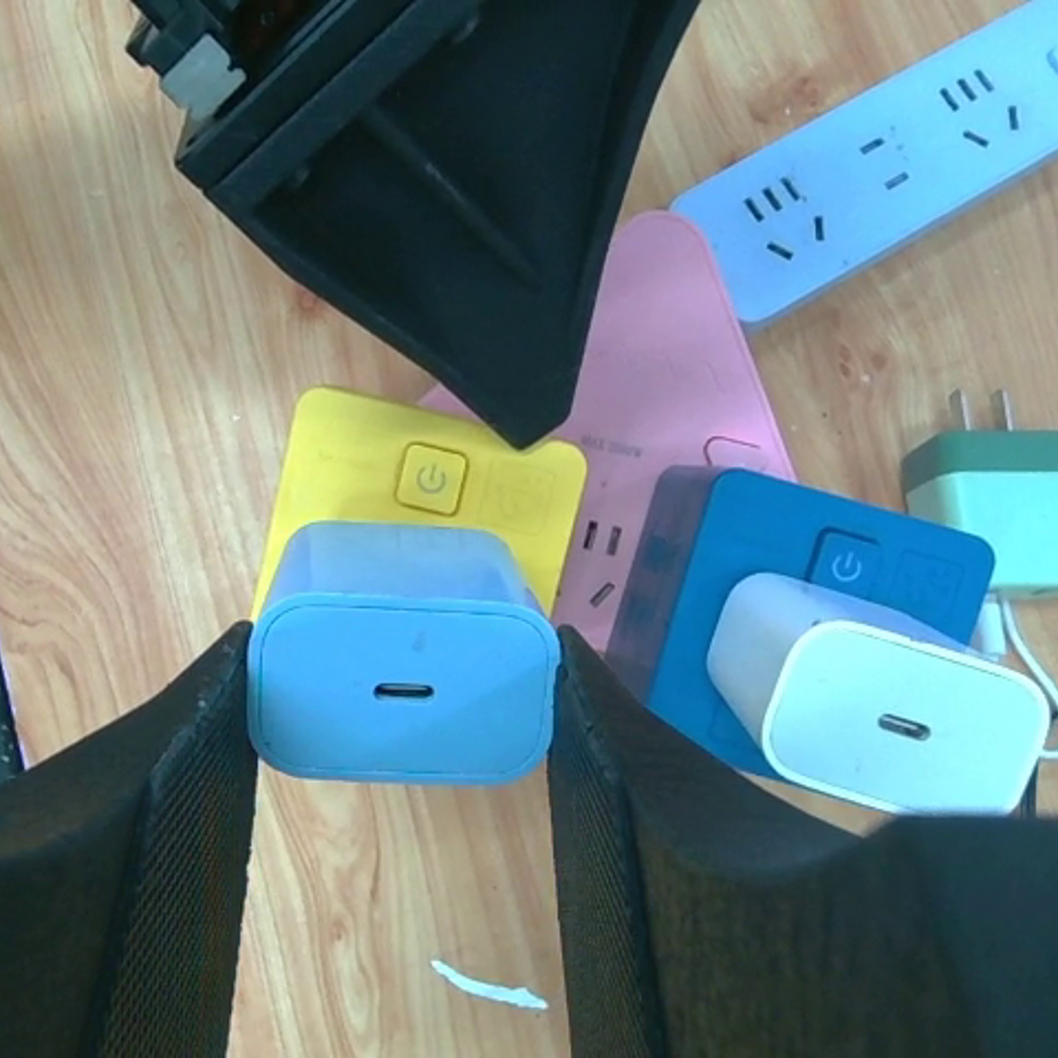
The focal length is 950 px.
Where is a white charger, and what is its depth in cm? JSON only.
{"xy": [893, 721], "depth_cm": 15.0}
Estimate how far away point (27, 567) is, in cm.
27.9
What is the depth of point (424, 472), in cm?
18.5
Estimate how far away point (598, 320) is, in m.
0.246
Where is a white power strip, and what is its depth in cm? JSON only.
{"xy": [933, 142], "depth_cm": 27.5}
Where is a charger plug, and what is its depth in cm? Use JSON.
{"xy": [990, 479], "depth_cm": 26.0}
